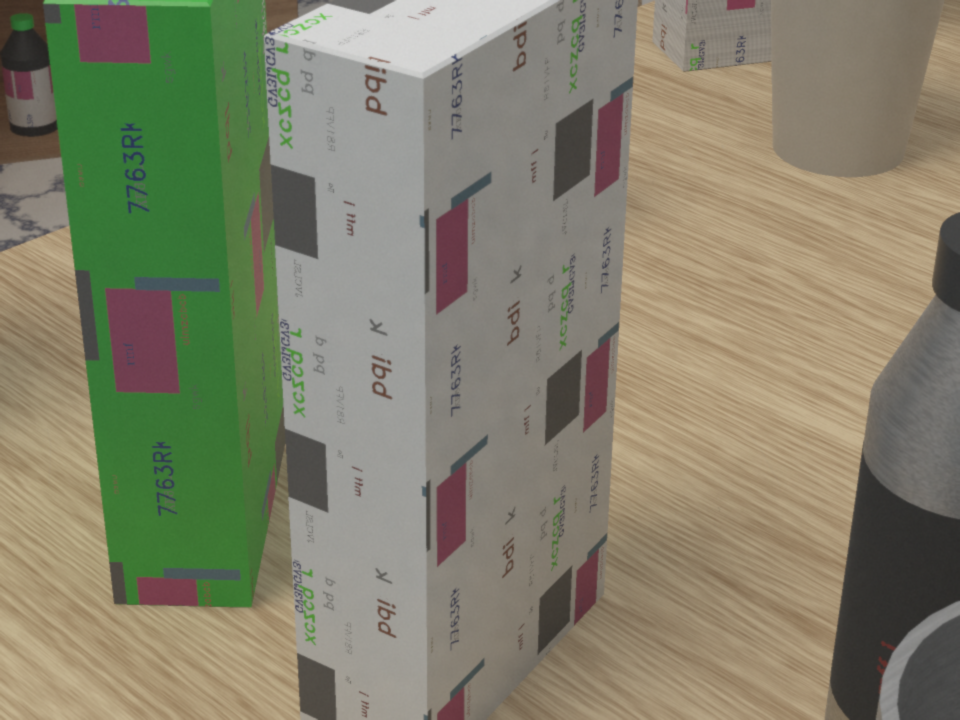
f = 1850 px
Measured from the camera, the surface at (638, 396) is 24 inches away.
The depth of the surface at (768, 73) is 33 inches.
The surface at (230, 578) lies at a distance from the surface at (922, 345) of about 8 inches.
